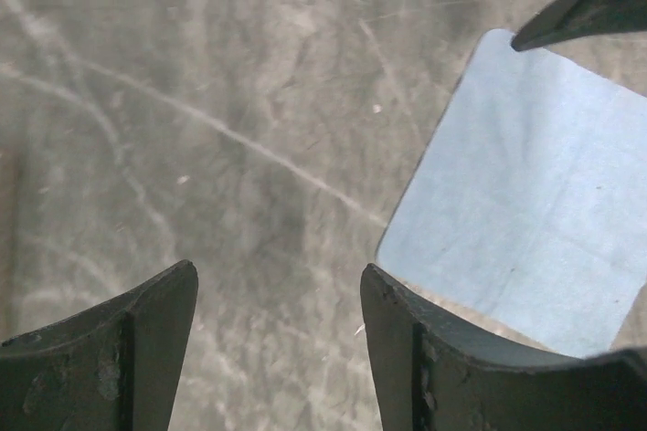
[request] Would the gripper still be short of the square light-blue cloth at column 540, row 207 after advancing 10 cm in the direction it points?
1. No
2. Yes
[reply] 1
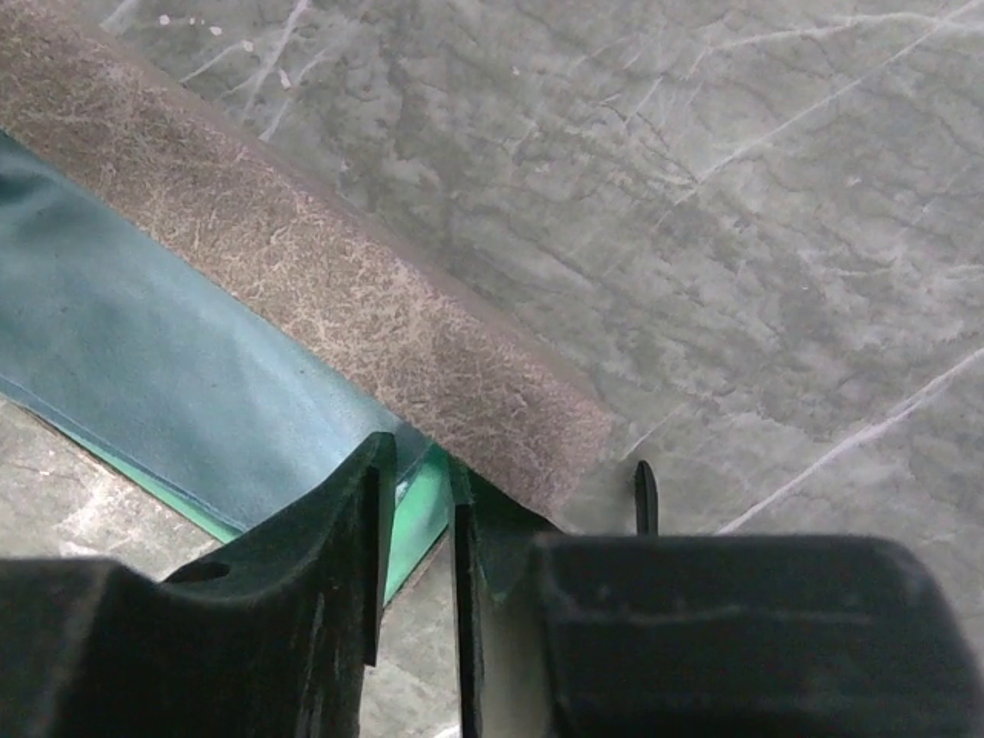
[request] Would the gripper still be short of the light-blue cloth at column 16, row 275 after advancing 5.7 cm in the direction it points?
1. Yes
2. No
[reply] 2
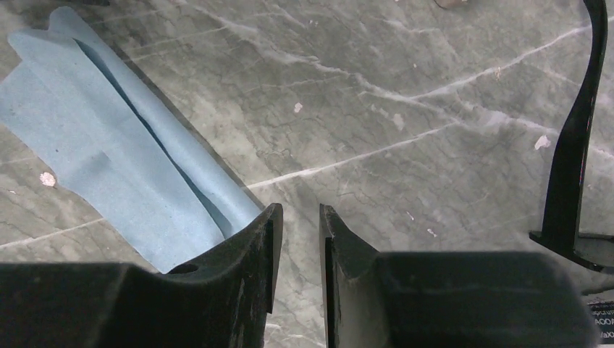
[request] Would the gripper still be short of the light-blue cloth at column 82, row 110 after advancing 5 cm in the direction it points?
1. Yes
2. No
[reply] 2
